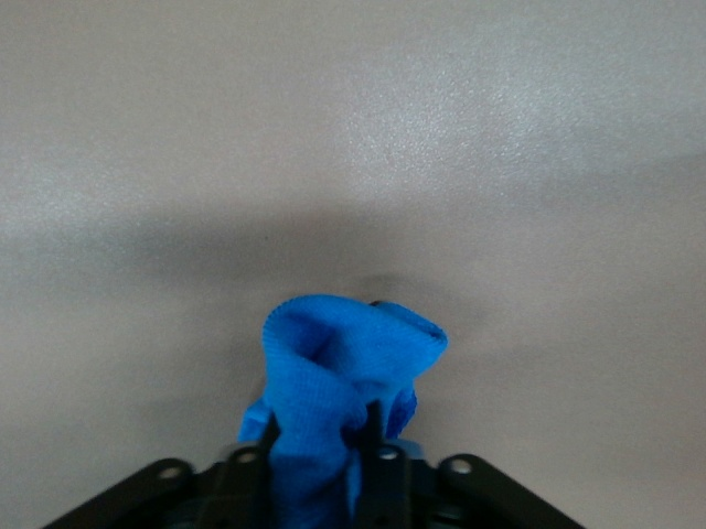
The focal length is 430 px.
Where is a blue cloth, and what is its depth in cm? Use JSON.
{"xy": [342, 355], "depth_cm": 13.6}
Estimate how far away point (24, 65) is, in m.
0.139
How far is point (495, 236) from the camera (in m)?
0.150
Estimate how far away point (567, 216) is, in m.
0.148
